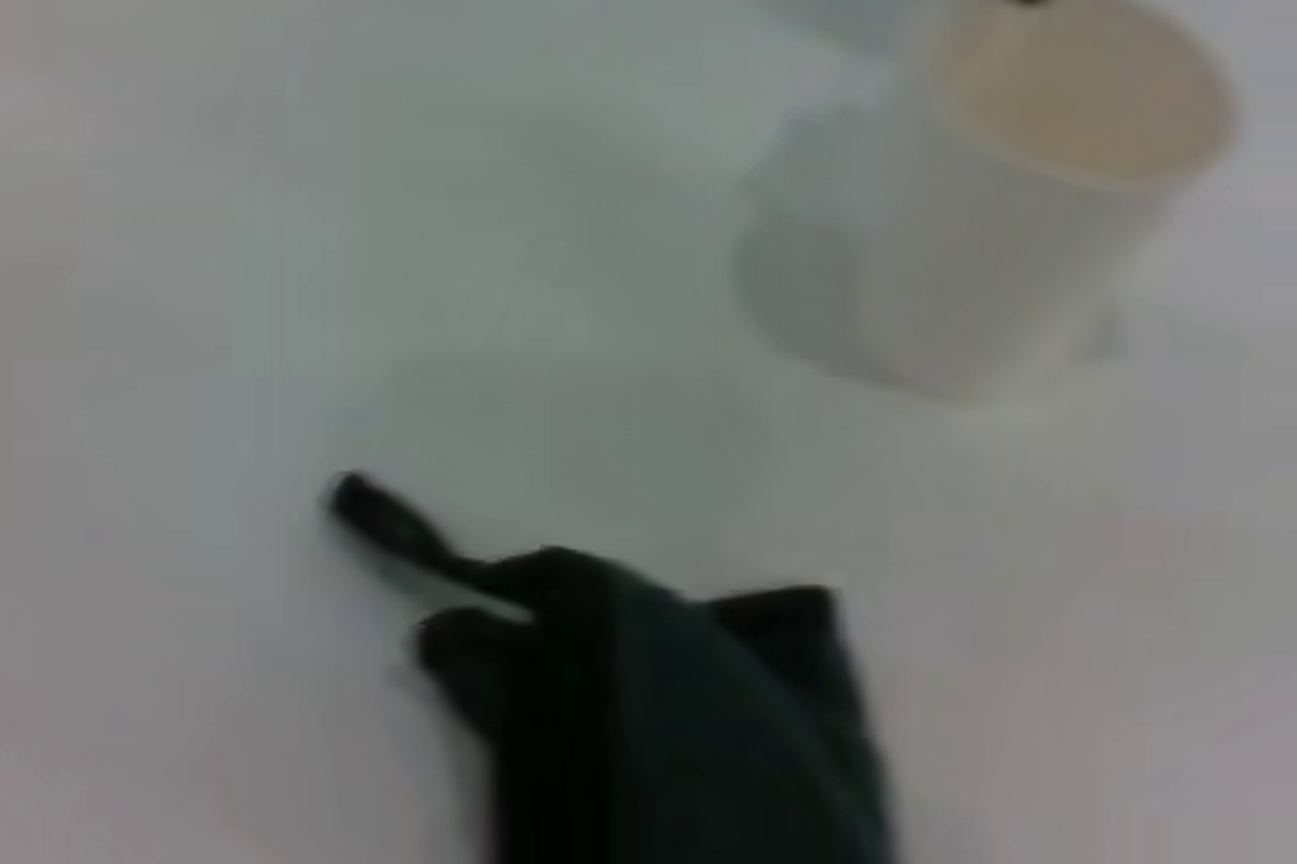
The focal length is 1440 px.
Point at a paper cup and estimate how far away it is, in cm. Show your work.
Location: (1073, 114)
Edge pixels: (885, 365), (1137, 6)
Apparent size = √((1137 − 885)² + (365 − 6)²) = 439 px
True size ≈ 9.9 cm
Depth = focal length × true size / apparent size = 1440 × 9.9 / 439 = 32.5 cm
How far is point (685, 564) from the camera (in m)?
0.311
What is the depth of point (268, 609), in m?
0.293
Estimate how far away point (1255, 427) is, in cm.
35.4
